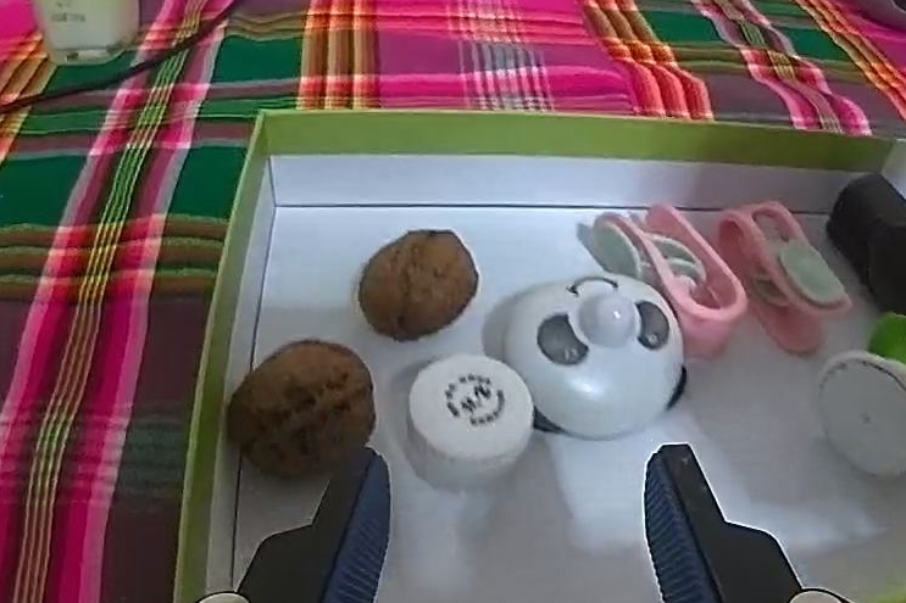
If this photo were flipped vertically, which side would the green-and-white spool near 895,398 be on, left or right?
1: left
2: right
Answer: 2
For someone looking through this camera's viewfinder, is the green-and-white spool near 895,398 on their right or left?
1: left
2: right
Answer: 2
